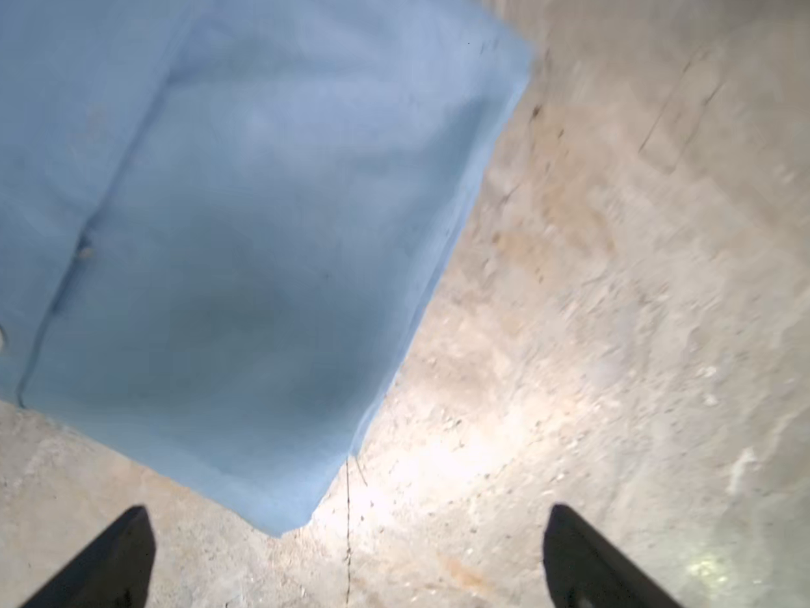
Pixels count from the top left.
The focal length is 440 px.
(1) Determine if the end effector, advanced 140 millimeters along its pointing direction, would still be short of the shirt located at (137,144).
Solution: No.
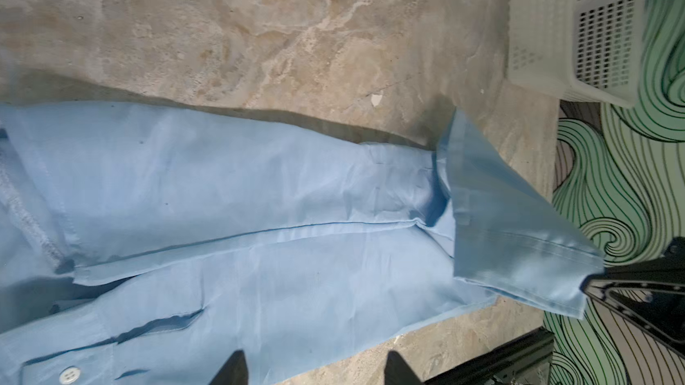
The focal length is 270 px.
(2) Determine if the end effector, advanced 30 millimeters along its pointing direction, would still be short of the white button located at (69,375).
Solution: Yes.
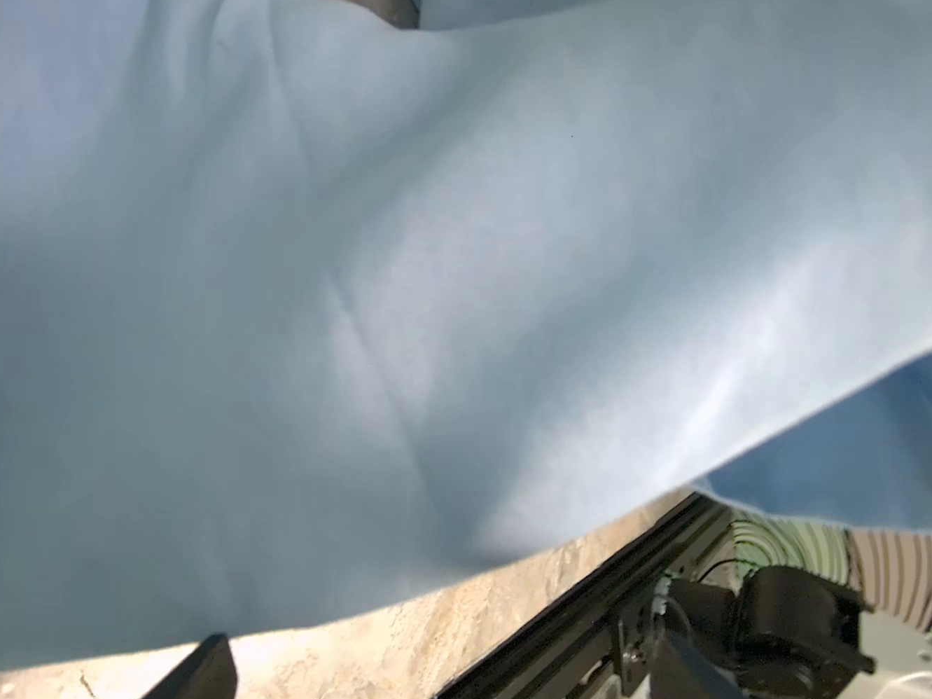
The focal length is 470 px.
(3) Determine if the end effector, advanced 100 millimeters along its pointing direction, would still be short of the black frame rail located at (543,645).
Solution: Yes.
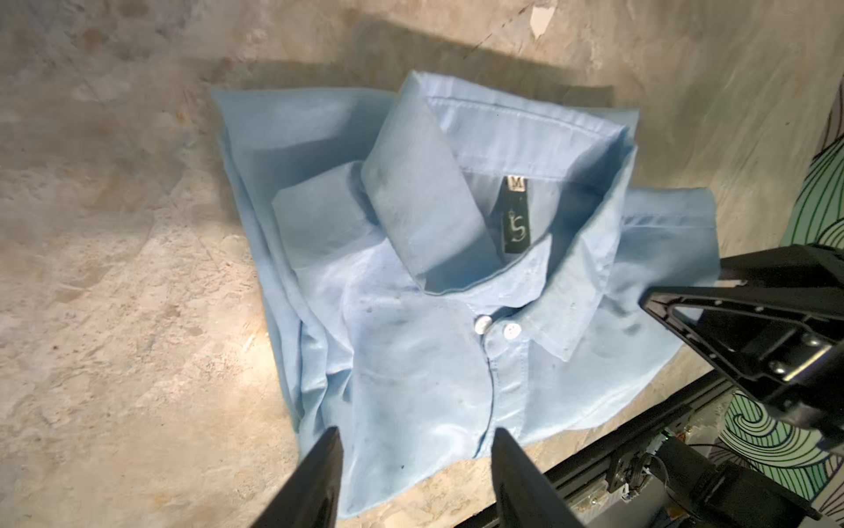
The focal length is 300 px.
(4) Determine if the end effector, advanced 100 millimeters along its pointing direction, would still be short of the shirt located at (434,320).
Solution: No.
